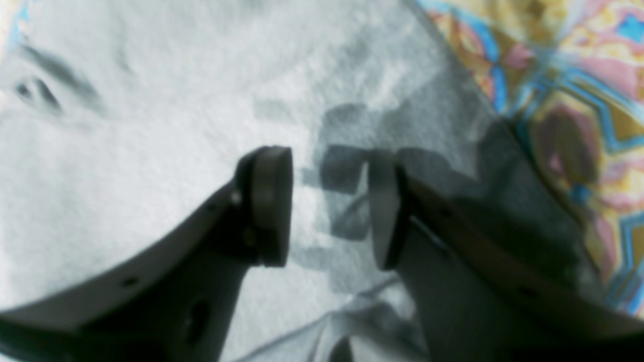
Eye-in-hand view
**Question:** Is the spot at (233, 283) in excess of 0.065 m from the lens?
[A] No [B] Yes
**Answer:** B

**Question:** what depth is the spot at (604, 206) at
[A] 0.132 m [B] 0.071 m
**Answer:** A

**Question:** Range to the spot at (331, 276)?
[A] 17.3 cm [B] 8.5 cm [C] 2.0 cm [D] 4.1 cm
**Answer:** A

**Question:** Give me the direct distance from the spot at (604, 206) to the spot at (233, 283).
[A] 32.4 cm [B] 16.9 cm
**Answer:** B

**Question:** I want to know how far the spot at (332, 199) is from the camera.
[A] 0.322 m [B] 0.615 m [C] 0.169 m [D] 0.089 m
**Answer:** C

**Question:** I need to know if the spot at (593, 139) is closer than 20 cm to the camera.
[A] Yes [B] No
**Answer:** A

